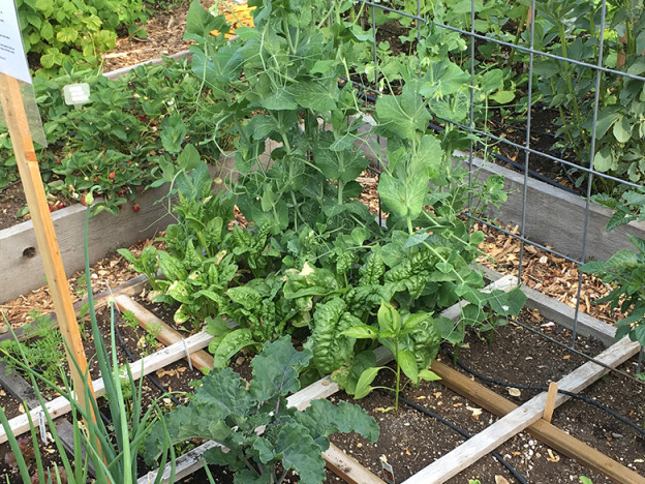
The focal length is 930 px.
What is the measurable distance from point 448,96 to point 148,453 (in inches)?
48.8

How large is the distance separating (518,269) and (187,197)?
3.85 ft

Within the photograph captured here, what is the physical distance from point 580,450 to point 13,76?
5.04 feet

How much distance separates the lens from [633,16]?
309 centimetres

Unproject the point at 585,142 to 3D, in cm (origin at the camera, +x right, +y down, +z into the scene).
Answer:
(94, -36, 337)

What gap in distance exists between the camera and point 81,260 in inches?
134

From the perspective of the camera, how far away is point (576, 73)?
11.1ft

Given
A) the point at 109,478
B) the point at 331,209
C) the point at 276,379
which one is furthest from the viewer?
the point at 331,209

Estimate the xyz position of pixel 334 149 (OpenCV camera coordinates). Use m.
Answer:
(0.03, -0.24, 2.44)

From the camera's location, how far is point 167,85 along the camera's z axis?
375cm

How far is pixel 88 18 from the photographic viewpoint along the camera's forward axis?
15.3 feet

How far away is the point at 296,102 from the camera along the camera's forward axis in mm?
2386

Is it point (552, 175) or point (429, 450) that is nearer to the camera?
point (429, 450)

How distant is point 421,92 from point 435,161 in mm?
180

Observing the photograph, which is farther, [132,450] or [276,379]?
[276,379]

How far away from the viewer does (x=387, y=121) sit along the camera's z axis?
2350 millimetres

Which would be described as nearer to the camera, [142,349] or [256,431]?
[256,431]

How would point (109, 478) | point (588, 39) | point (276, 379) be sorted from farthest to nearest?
point (588, 39) > point (276, 379) > point (109, 478)

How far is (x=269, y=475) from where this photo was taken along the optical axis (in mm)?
2074

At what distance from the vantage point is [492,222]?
9.18 ft

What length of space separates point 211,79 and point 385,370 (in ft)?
3.09

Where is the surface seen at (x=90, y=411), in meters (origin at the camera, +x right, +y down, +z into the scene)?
(-0.43, 0.31, 1.69)

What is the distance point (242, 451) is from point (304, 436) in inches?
8.9
